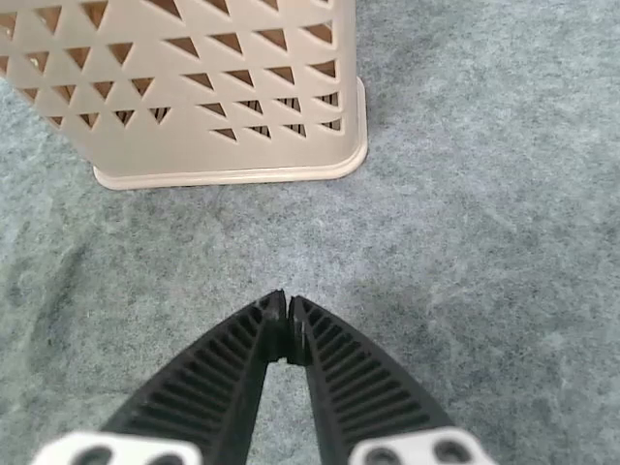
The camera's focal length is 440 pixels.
Question: Along the viewing direction, how far away is the basket at column 194, row 97?
Answer: About 16.9 cm

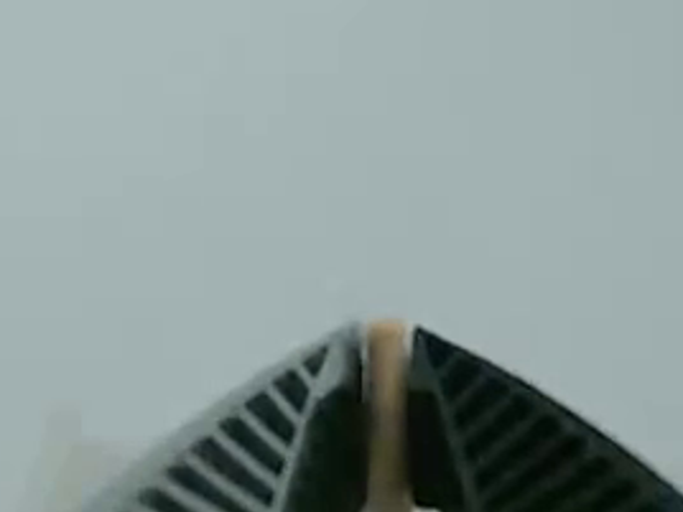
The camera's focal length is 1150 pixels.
Question: Along the viewing direction, how far away is the spot at pixel column 200, row 118?
Answer: About 51.8 cm

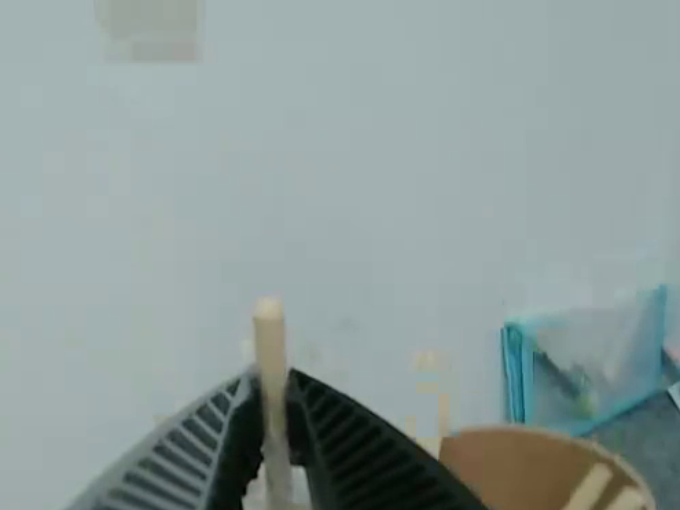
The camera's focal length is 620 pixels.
Question: Along the viewing direction, how far away is the spot at pixel column 566, row 65?
Answer: About 51.5 cm

